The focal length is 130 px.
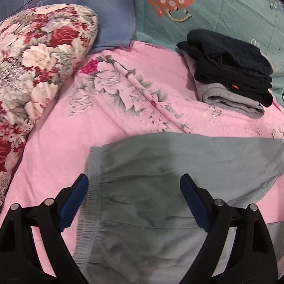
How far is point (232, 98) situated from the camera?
0.239m

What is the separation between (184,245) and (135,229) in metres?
0.075

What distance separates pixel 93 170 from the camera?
7.01 inches

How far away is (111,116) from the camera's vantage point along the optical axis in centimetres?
23.0

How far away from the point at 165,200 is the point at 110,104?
0.189 metres

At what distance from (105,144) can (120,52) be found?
28.7 centimetres

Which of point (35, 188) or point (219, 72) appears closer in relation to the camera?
point (35, 188)

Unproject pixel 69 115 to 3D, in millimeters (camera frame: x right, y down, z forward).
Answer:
(-134, -49, 221)

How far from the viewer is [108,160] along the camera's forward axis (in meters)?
0.184

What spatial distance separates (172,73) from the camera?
0.307 metres

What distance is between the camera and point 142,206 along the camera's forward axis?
163 millimetres

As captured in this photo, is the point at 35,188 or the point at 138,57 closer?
the point at 35,188

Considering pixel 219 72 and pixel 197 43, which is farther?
pixel 197 43

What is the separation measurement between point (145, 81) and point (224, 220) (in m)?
0.296

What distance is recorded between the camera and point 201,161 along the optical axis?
0.695ft

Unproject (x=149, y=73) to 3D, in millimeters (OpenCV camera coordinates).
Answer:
(21, -169, 300)

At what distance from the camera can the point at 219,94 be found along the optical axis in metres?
0.238
